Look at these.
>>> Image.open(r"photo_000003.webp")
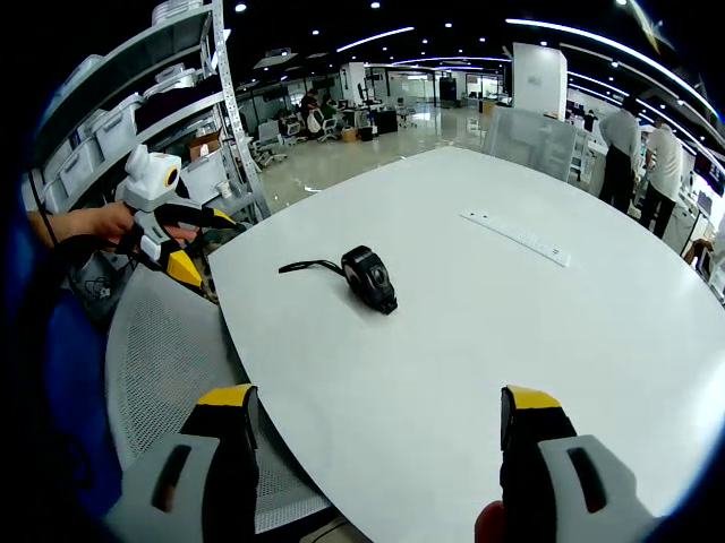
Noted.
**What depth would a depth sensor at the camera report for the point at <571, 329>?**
291 mm

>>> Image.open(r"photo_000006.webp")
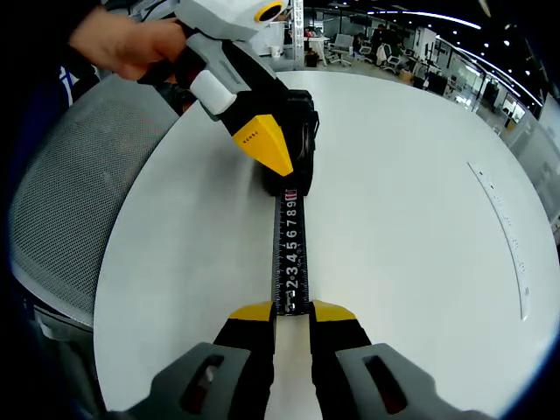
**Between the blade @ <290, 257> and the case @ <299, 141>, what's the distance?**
91 mm

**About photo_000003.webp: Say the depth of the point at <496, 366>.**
284 mm

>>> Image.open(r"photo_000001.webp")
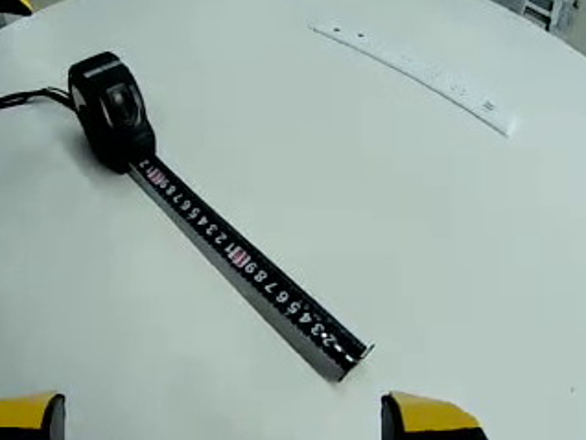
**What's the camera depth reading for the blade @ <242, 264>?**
252 mm

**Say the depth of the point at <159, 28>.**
475 mm

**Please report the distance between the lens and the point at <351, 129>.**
365 mm

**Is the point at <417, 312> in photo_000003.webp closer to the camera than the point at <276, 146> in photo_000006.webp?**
nope

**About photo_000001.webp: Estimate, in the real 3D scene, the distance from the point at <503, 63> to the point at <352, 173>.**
421 mm

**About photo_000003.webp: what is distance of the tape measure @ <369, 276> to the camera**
352 mm

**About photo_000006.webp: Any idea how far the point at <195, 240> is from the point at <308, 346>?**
134 mm

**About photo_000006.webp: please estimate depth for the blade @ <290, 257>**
133 mm

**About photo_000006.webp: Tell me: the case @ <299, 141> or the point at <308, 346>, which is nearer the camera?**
the point at <308, 346>

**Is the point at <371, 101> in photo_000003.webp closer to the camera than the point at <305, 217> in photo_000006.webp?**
nope

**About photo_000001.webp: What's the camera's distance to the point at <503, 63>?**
535 mm

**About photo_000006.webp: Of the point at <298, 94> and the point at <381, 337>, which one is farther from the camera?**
the point at <298, 94>

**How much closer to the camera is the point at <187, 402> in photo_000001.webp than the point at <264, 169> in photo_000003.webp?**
3916 mm

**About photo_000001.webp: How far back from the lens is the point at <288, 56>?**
444 mm

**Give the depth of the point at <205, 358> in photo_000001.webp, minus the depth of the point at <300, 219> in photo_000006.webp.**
74 mm

